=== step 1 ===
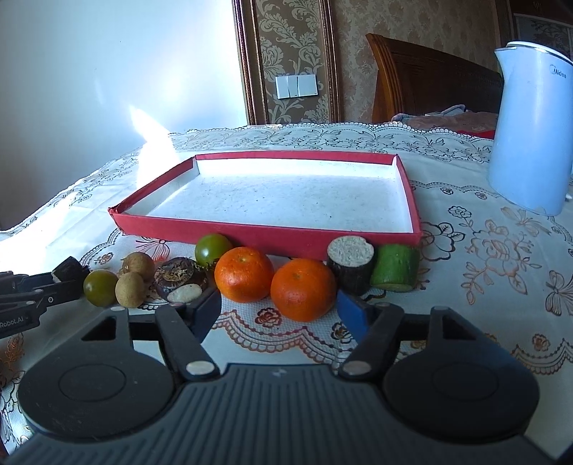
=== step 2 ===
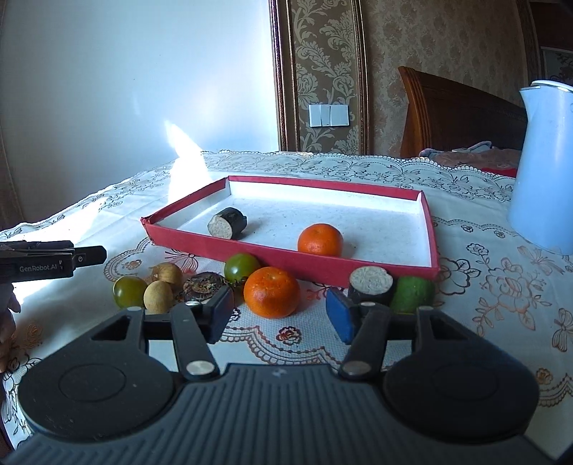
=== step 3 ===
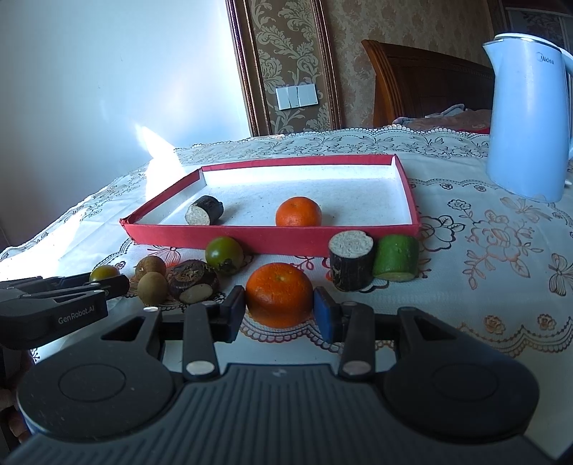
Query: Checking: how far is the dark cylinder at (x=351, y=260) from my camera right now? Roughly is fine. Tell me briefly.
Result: Somewhere near 175 millimeters.
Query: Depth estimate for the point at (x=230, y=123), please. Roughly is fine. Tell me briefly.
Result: Its depth is about 957 millimeters.
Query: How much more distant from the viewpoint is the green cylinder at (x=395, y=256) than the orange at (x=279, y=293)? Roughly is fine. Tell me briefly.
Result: 36 millimeters farther.
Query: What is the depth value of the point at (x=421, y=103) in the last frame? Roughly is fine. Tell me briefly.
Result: Roughly 1134 millimeters.
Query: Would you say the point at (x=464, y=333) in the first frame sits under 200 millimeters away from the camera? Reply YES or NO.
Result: YES
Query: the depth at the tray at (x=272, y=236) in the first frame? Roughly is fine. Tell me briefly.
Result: The depth is 214 millimeters.
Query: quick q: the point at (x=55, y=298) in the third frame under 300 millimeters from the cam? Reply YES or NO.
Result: YES
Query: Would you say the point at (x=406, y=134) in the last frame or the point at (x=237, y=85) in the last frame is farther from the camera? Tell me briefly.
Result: Probably the point at (x=237, y=85) in the last frame.
